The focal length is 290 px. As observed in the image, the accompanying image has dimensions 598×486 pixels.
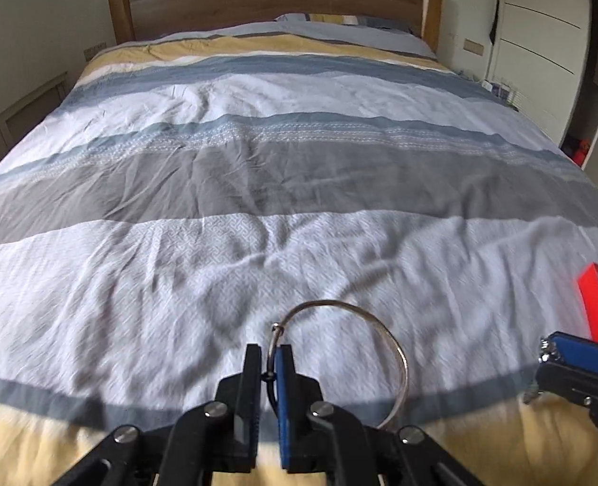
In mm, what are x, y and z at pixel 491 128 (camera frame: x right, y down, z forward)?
(438, -270, 518)

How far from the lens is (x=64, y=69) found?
116.1cm

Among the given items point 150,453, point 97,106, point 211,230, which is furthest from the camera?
point 97,106

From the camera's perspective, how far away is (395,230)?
27.7cm

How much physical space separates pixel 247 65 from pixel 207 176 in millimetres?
666

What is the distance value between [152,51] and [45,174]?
3.030 ft

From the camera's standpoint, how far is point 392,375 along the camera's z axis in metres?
0.175

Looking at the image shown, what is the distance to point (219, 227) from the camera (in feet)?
0.859

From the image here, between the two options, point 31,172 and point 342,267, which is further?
point 31,172

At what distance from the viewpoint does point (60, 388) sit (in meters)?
0.138

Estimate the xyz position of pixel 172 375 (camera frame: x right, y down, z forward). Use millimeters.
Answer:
(-84, 87, 166)

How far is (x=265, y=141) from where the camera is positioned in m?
0.382

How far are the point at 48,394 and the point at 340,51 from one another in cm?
127.0

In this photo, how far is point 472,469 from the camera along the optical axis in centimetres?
12.5

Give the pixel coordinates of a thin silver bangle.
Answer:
[387,336]

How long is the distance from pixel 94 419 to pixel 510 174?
0.598 metres

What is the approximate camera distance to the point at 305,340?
7.53 inches

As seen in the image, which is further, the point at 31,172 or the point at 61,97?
the point at 61,97
